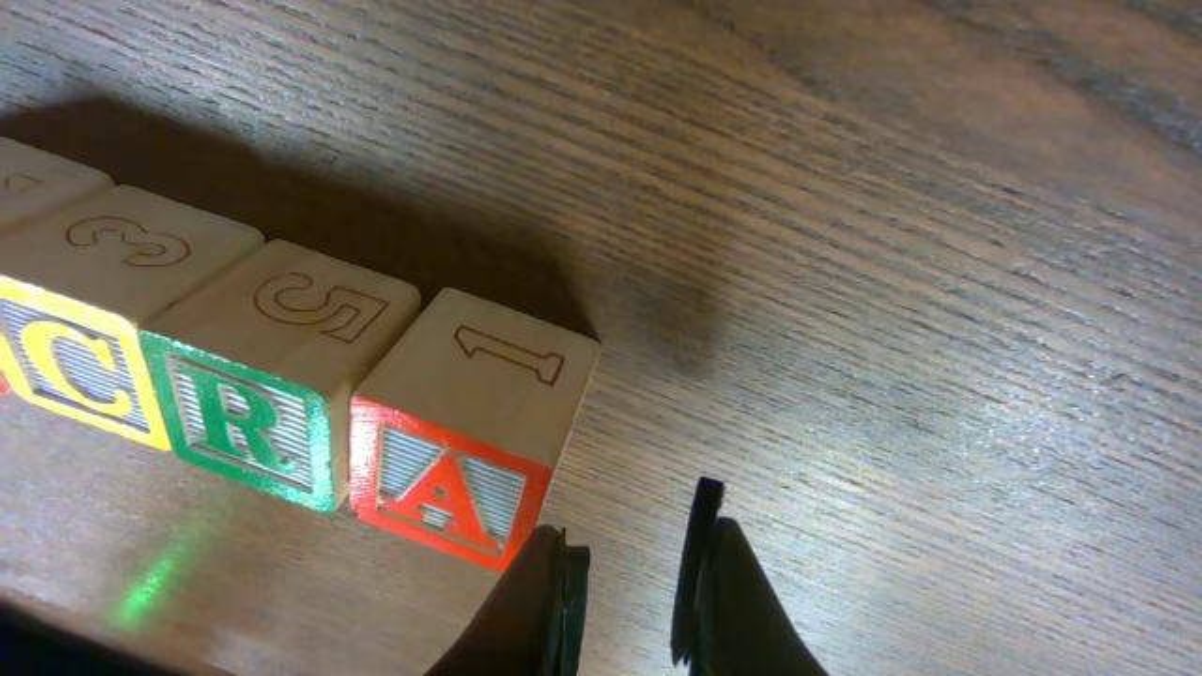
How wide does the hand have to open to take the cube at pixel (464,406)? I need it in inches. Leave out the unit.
1.2

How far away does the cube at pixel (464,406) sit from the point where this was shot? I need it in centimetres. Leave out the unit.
8.8

